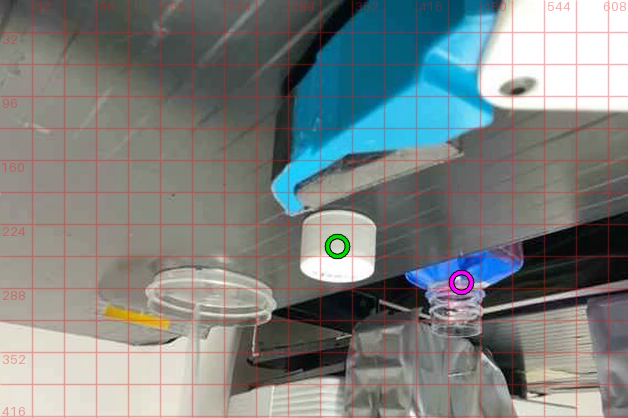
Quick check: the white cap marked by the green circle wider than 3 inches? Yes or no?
no

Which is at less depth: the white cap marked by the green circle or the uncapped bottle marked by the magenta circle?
white cap

